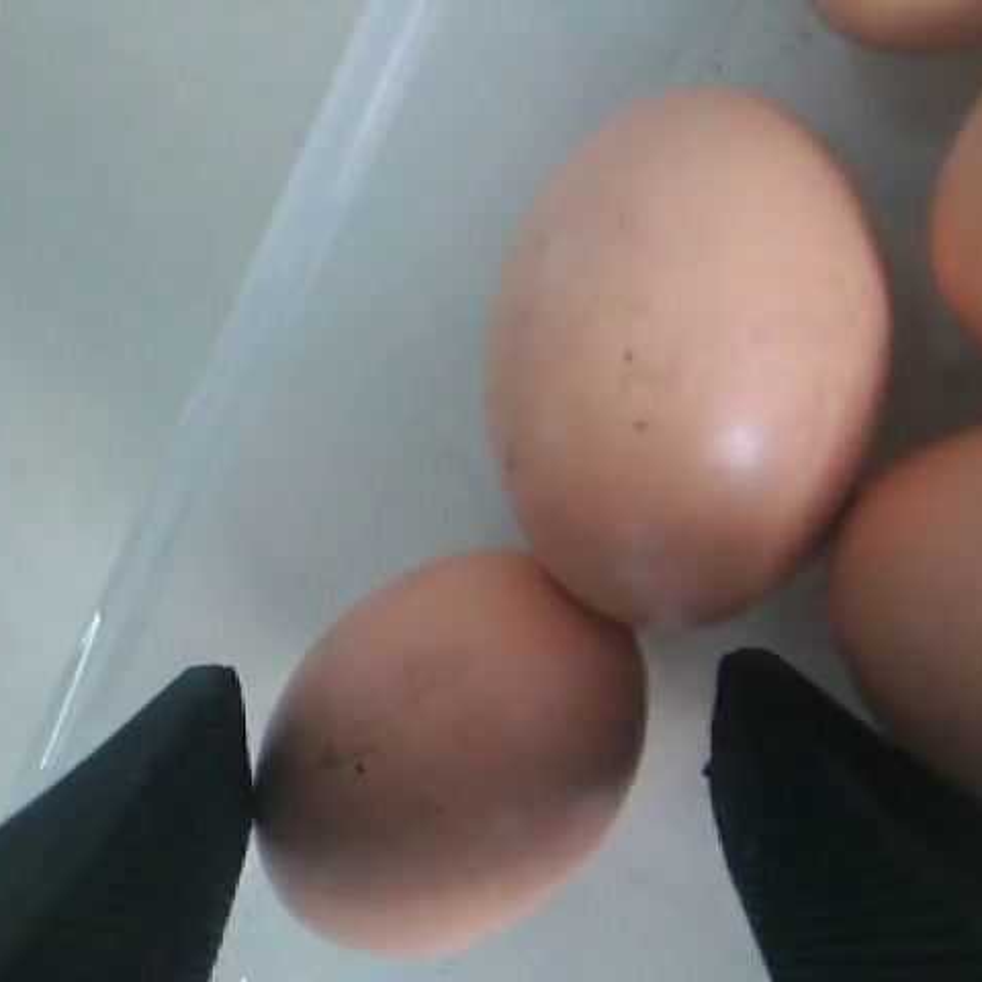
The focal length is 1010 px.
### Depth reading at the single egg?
10.1 centimetres.

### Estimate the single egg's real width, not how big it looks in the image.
3.7 centimetres.

